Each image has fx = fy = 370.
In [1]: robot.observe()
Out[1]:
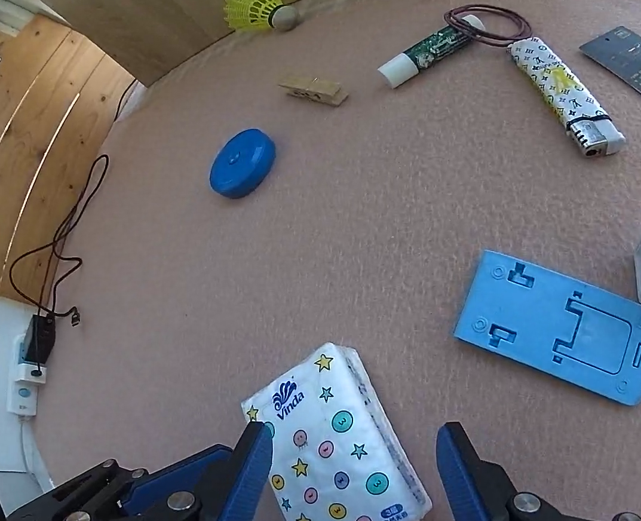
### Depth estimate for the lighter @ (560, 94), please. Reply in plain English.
13.2 centimetres.

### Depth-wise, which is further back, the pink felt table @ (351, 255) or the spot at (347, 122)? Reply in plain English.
The spot at (347, 122) sits farther back.

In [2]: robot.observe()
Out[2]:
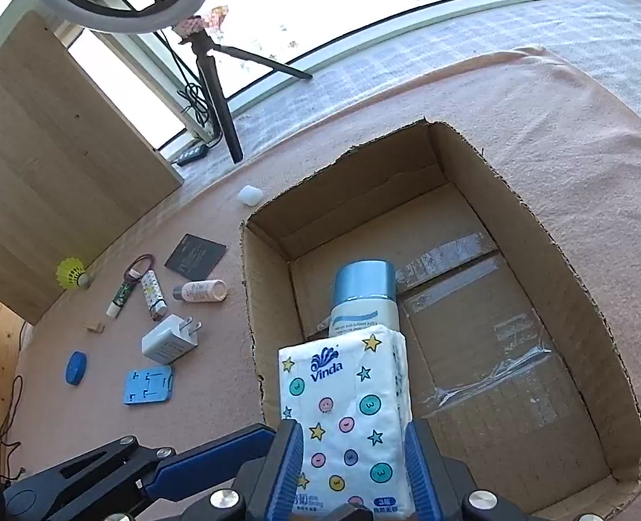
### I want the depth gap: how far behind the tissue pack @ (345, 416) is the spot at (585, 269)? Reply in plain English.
by 8.3 centimetres

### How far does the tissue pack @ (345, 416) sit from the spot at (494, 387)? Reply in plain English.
About 11.6 centimetres apart.

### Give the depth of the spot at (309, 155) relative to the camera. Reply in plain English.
40.5 centimetres or so.

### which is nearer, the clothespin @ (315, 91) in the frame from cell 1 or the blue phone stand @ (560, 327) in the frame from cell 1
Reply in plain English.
It looks like the blue phone stand is nearer.

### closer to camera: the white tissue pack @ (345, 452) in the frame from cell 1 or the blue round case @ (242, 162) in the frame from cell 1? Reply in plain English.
It's the white tissue pack.

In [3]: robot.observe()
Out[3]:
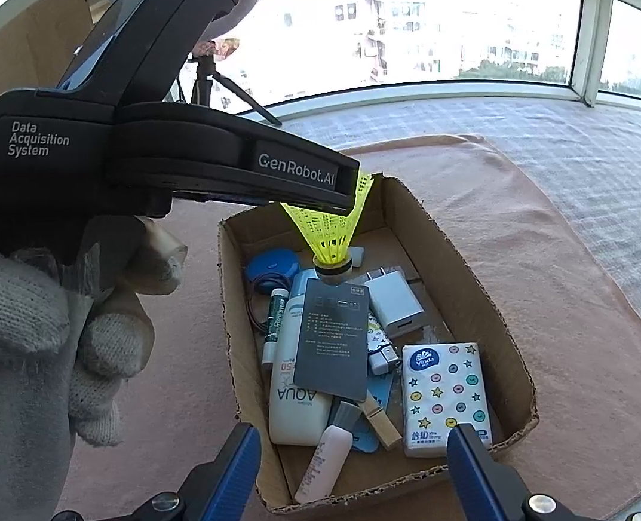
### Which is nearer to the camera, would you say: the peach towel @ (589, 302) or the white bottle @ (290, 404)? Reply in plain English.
It's the white bottle.

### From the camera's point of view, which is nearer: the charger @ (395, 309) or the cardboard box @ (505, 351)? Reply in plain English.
Looks like the cardboard box.

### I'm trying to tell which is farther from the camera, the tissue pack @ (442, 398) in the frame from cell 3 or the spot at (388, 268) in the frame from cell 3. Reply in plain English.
The spot at (388, 268) in the frame from cell 3 is deeper.

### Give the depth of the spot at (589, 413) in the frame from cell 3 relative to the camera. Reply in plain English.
Depth: 20.7 centimetres.

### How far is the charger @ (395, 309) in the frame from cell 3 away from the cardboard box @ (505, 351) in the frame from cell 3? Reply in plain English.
approx 9.3 centimetres

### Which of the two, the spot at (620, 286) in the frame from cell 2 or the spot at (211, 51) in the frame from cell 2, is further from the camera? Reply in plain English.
The spot at (211, 51) in the frame from cell 2 is the farther one.

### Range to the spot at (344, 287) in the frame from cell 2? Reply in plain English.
About 24.3 centimetres.

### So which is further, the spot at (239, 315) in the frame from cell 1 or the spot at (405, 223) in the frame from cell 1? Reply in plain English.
That's the spot at (239, 315) in the frame from cell 1.

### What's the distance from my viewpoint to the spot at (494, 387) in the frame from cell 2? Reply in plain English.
Roughly 18.4 centimetres from the viewpoint.

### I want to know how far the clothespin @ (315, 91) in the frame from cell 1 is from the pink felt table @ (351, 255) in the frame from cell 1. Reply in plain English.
Estimated: 11.7 centimetres.

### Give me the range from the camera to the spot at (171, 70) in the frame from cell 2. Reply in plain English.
That's 49.5 centimetres.

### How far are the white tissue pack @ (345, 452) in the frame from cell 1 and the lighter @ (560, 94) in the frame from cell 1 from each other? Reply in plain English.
Somewhere around 17.9 centimetres.

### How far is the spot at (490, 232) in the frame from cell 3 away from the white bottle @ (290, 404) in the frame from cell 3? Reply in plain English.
It comes to 26.6 centimetres.

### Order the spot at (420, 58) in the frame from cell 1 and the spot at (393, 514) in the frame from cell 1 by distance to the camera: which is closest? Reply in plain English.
The closer one is the spot at (393, 514) in the frame from cell 1.

